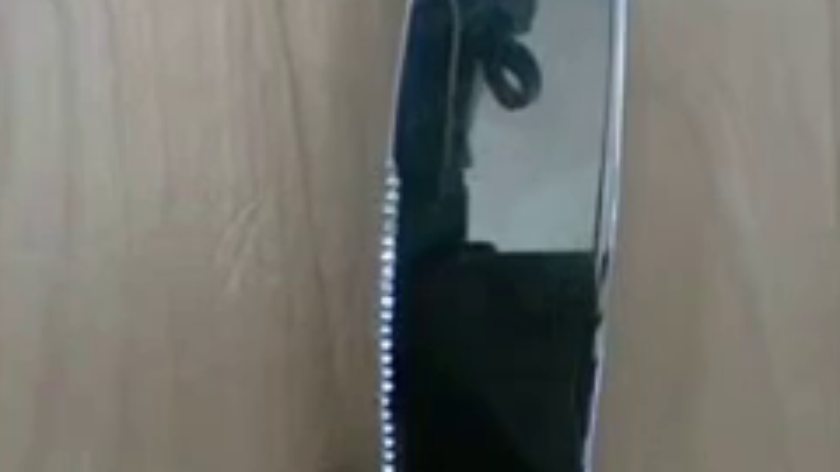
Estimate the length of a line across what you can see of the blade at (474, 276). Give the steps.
True size ≈ 1.9 cm
Endpoints: (383, 272), (603, 284)
Apparent size = sqrt((603 - 383)^2 + (284 - 272)^2) = 220 px
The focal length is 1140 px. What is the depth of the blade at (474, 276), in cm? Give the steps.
Depth = focal length * true size / apparent size = 1140 * 1.9 / 220 = 9.8 cm
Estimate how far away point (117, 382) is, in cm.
10.1
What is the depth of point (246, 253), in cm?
9.8
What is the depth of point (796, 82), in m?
0.096
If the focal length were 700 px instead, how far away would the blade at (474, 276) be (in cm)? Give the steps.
Depth = focal length * true size / apparent size = 700 * 1.9 / 220 = 6.0 cm
